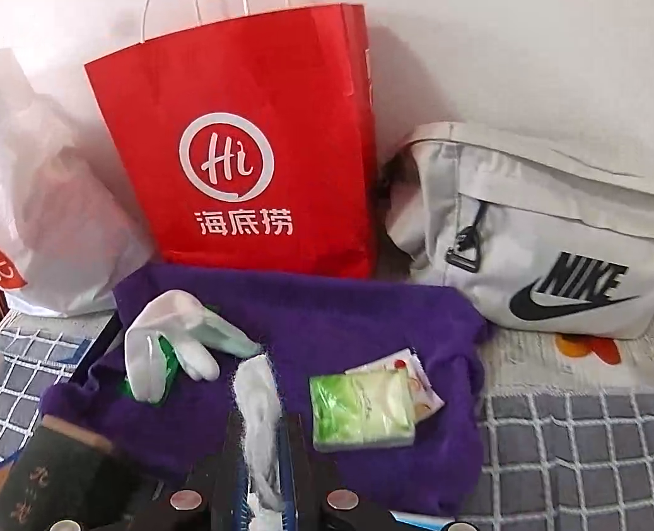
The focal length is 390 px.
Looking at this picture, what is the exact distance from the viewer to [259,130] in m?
0.294

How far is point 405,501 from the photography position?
22.4 cm

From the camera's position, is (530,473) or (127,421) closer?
(530,473)

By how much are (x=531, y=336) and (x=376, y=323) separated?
0.160 metres

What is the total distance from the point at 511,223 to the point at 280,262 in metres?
0.216

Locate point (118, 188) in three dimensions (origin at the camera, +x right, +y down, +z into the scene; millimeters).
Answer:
(-266, -110, 451)

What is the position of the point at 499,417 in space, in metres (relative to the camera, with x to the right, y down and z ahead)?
(0.143, 0.114, 0.274)

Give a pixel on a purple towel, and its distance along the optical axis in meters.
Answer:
[320, 332], 0.350 meters

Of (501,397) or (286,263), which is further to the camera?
(286,263)

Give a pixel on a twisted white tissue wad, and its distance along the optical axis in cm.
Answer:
(260, 401), 12.6 cm

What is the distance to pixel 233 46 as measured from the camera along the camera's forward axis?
25.3 cm

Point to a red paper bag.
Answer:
(250, 149)

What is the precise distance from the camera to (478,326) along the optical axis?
0.981 feet

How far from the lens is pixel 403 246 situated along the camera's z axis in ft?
1.191

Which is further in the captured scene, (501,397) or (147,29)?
(147,29)

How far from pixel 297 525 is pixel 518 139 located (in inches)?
12.53

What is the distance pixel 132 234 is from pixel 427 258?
31.5 centimetres

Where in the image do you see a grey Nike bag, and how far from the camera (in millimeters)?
[559,237], 288 millimeters

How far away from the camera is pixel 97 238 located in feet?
1.179

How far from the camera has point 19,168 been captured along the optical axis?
0.881ft

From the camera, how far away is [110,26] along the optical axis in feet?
1.106

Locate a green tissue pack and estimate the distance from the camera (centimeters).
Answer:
(361, 410), 25.6 centimeters
